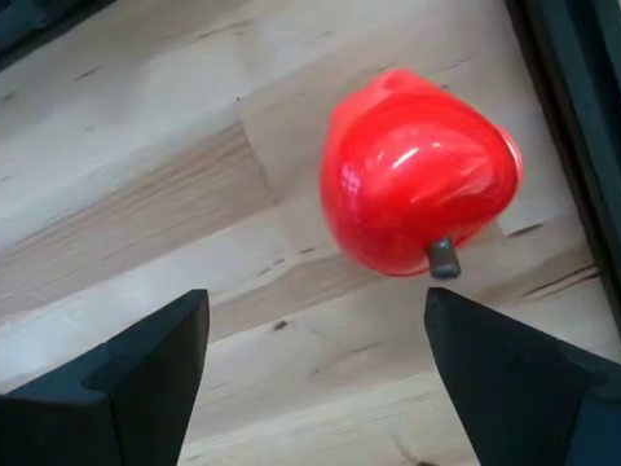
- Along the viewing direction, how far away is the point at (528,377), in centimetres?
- 7.0 cm
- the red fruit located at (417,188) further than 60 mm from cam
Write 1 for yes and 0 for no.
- 1
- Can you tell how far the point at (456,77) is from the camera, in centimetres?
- 15.5 cm
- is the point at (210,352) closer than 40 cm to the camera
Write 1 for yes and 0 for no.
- 1
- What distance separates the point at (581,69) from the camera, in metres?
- 0.134 m
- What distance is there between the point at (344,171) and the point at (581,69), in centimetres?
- 8.2 cm
